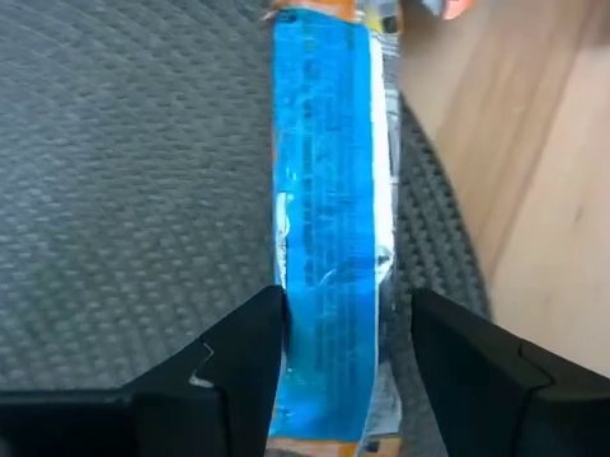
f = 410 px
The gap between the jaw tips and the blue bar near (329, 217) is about 2.5 centimetres.
